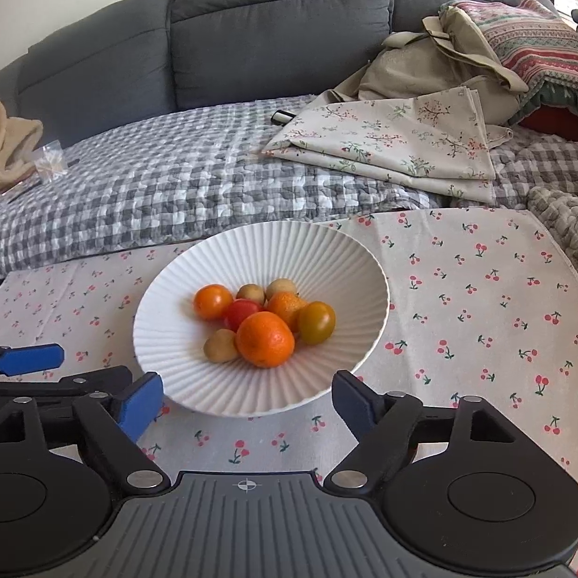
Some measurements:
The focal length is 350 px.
At the same distance, could all of the white ribbed plate at (331, 268) be captured in a frame sized to just contain the yellow-green tomato at (316, 317)?
No.
Which would need the smaller protective sleeve, the white ribbed plate at (331, 268) or the yellow-green tomato at (316, 317)?
The yellow-green tomato.
